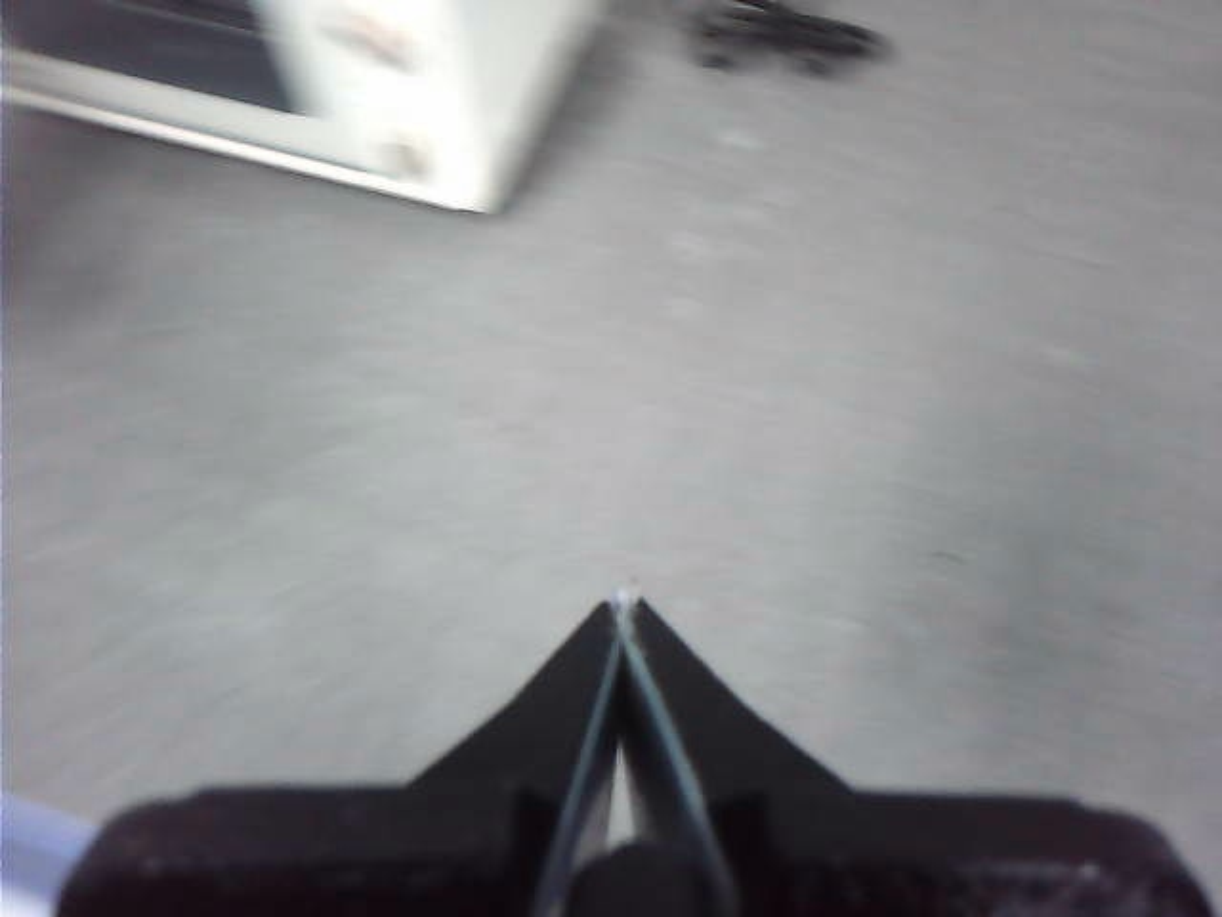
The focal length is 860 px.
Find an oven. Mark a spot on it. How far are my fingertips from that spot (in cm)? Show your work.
Where the fingertips would meet: at (625, 621), depth ≈ 13.4 cm
Oven: at (382, 96), depth ≈ 45.1 cm
Ahead = object depth - fingertip depth = 45.1 - 13.4 = 31.7 cm
Right of the fingertips ≈ -12.7 cm
Down from the fingertips ≈ -21.3 cm
Total distance = √(ahead² + right² + down²) = √(31.7² + (-12.7)² + (-21.3)²) = 40.2 cm
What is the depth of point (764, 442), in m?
0.491
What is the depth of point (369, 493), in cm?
47.3
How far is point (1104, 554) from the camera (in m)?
0.464
